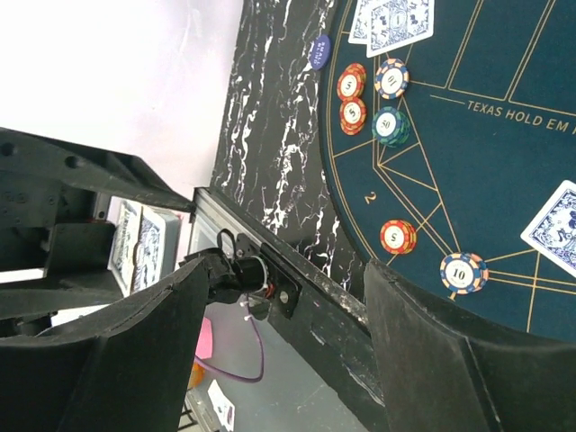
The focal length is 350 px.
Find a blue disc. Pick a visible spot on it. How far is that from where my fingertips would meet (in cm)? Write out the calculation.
Where the fingertips would meet: at (284, 266), depth ≈ 14.9 cm
Blue disc: at (319, 50), depth ≈ 50.4 cm
Ahead = object depth - fingertip depth = 50.4 - 14.9 = 35.5 cm
Right of the fingertips ≈ 4.7 cm
Down from the fingertips ≈ -26.2 cm
Total distance = sqrt(ahead^2 + right^2 + down^2) = sqrt(35.5^2 + 4.7^2 + (-26.2)^2) = 44.4 cm
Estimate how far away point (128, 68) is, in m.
0.65
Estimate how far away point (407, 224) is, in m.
0.41
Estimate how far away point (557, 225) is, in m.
0.30
